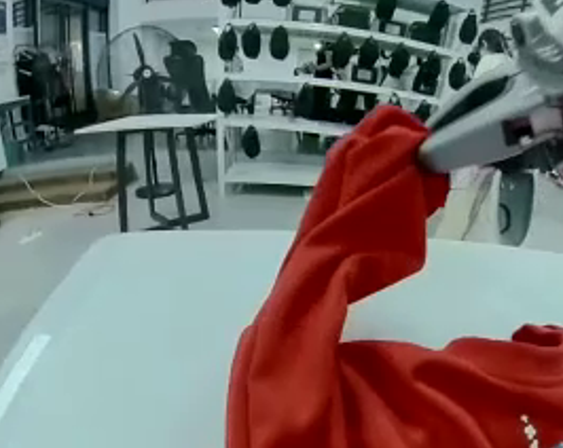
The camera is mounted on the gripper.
What is the distance between the camera and the spot at pixel (466, 326) (centimeters)? Format: JSON
Answer: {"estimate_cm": 25}
What is the distance between the camera and the spot at pixel (506, 267) (centimeters)? Format: JSON
Answer: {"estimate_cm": 36}
What is the distance between the camera and the spot at pixel (151, 225) (centimeters)? Format: JSON
Answer: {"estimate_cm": 241}
What is the distance between the camera and the spot at pixel (276, 189) (centimeters)? Format: JSON
Answer: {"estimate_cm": 327}
